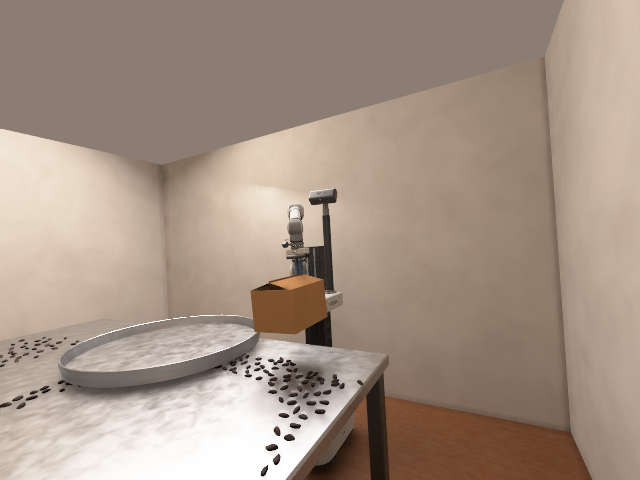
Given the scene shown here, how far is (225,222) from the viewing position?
3.43 metres

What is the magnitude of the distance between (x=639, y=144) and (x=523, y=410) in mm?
1943

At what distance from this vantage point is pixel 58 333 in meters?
2.09

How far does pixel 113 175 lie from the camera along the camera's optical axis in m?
3.45

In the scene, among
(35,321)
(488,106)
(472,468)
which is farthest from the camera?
(35,321)

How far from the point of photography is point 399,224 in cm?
248.7

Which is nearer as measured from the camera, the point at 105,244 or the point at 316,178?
the point at 316,178

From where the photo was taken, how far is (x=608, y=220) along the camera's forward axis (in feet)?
3.84

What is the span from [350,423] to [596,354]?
1425 millimetres

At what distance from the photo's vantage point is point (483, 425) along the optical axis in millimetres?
2086

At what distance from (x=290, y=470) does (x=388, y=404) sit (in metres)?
2.01

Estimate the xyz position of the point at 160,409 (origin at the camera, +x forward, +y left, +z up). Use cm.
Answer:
(99.0, 52.7, -56.0)

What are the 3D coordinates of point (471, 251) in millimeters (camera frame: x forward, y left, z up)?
(2234, -1130, -86)

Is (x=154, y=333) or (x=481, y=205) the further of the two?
(x=481, y=205)

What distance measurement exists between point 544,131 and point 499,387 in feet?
5.94

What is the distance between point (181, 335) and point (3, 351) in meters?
1.01

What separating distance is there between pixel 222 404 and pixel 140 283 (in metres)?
3.23

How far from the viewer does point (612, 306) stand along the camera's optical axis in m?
1.19

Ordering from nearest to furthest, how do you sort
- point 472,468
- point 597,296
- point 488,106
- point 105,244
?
1. point 597,296
2. point 472,468
3. point 488,106
4. point 105,244

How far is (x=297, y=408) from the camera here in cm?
92.8

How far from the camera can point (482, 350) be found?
2206 mm

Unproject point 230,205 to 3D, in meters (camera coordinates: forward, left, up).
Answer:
(3.395, 1.014, 0.391)

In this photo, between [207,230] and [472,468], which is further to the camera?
[207,230]
